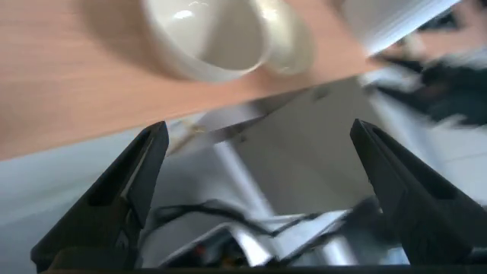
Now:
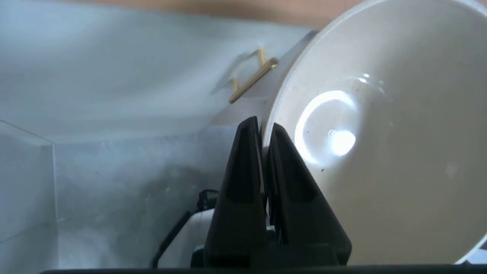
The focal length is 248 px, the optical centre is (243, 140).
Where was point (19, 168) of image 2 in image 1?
out of view
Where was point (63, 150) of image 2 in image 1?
[3, 227]
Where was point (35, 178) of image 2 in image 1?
out of view
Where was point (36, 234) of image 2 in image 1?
out of view
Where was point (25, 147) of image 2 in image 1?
out of view
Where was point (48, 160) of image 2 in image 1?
out of view
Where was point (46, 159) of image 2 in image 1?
out of view
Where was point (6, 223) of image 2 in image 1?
out of view
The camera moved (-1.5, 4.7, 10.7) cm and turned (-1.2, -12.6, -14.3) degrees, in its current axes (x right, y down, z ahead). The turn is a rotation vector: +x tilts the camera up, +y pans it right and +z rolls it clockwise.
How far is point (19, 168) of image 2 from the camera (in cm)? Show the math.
In image 1: out of view, so can't triangulate
Depth by eye ≈ 54.7 cm
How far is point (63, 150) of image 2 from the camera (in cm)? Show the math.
In image 1: (3, 227)
Lens distortion: small
Without the rotation = (3, 227) rotated by (1.2, 12.6, 14.3) degrees = (81, 162)
Parallax in x = 81 - 63 = 18 px
Pixels from centre = 81 - 243 = -162 px
Depth = (focal length · move right - pixels from centre · move ahead) / parallax = (248 · (-1.5) - (-162) · 10.7) / 18 = (-372 - (-1733.4)) / 18 = 1361.4 / 18 = 75.6 cm
